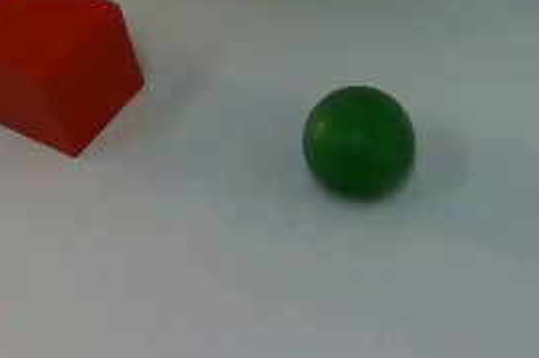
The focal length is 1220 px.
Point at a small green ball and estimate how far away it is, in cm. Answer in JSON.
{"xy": [358, 141], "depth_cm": 46.2}
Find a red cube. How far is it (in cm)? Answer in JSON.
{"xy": [47, 57], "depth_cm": 47.1}
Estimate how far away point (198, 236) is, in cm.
47.7
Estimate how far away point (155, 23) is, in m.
0.552
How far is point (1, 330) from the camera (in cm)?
45.2
